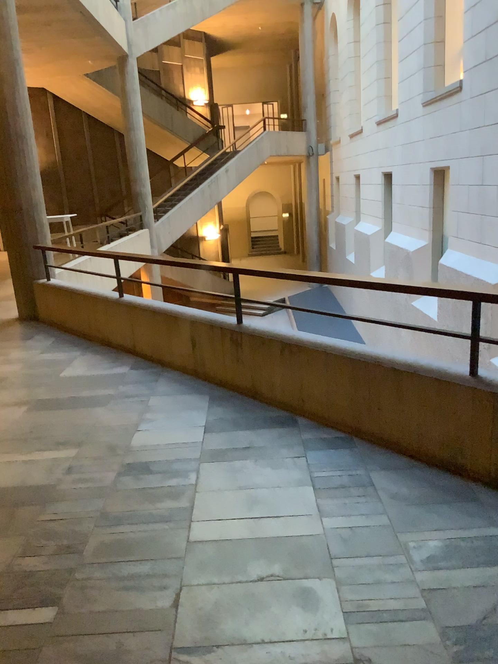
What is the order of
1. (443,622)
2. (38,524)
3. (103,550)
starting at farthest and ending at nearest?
(38,524) → (103,550) → (443,622)

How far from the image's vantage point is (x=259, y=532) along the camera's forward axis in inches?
95.7

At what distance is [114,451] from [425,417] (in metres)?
1.79

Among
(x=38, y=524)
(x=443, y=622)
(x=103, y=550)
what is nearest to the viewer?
(x=443, y=622)

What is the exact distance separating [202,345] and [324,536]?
2284mm

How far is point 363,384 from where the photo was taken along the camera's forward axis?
127 inches

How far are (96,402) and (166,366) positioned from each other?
0.88 m

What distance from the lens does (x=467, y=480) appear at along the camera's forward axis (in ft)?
9.02

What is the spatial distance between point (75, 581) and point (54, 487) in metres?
0.80

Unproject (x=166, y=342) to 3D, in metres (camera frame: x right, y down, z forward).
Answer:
(-0.71, 0.15, 4.78)

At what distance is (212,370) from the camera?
14.2ft

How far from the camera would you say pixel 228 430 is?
346 centimetres

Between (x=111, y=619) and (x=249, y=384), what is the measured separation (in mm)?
2180

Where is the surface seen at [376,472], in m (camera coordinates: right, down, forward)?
(0.67, 0.77, 2.86)

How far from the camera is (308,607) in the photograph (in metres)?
1.99

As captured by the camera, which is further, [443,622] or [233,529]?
[233,529]

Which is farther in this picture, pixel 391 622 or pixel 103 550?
pixel 103 550

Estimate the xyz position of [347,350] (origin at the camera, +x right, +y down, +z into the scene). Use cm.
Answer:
(60, 15, 329)

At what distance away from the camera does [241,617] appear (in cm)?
197

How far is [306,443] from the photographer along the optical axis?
10.6 ft

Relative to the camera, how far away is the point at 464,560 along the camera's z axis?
217 cm

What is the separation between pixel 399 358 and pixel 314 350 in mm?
591
